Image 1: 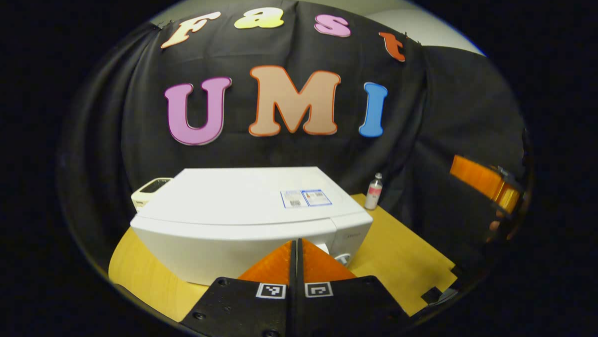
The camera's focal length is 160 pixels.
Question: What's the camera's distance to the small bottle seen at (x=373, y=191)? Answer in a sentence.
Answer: Looking through the camera, the small bottle seen at (x=373, y=191) is about 59 cm away.

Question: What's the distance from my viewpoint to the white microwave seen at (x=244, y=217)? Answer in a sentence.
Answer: In this image, the depth of the white microwave seen at (x=244, y=217) is roughly 20 cm.

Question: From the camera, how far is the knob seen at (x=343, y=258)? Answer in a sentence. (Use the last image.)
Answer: The knob seen at (x=343, y=258) appears at a camera distance of 22 cm.

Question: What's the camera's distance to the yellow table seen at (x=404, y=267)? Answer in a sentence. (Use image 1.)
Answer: The distance from the camera to the yellow table seen at (x=404, y=267) is 29 cm.

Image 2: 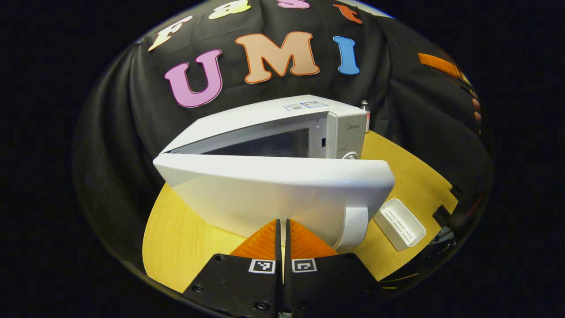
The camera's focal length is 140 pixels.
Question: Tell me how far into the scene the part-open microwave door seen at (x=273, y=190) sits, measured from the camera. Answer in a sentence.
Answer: Measured from the camera, the part-open microwave door seen at (x=273, y=190) is 11 cm away.

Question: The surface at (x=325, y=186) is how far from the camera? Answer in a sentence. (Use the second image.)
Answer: The distance from the camera to the surface at (x=325, y=186) is 10 cm.

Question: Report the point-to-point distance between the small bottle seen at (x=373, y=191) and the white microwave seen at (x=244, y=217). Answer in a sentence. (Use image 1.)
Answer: The segment joining the small bottle seen at (x=373, y=191) and the white microwave seen at (x=244, y=217) has a length of 54 cm.

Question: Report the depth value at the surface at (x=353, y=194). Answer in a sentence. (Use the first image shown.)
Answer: The surface at (x=353, y=194) has a depth from the camera of 71 cm.

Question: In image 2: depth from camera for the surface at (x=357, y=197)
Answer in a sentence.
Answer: The camera sees the surface at (x=357, y=197) at a depth of 10 cm.

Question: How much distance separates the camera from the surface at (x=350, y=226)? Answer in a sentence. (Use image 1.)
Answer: The depth of the surface at (x=350, y=226) is 20 cm.

